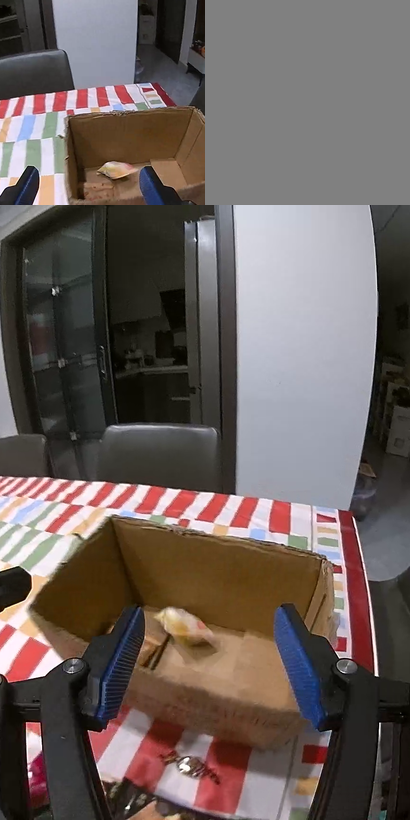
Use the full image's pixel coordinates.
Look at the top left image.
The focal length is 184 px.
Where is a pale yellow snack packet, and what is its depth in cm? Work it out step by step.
Position in the image: (117, 170)
Edges: (99, 168), (132, 173)
Size in the image = sqrt((132 - 99)**2 + (173 - 168)**2) = 33 px
Physical size ~ 6.6 cm
Depth = focal length * physical size / size in the image = 184 * 6.6 / 33 = 36.8 cm
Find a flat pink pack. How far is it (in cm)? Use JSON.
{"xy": [99, 189], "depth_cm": 33.0}
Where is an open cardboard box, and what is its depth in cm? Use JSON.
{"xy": [190, 134], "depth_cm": 31.3}
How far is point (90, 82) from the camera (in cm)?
148.2
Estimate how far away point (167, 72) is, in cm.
235.5
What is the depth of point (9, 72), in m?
0.68
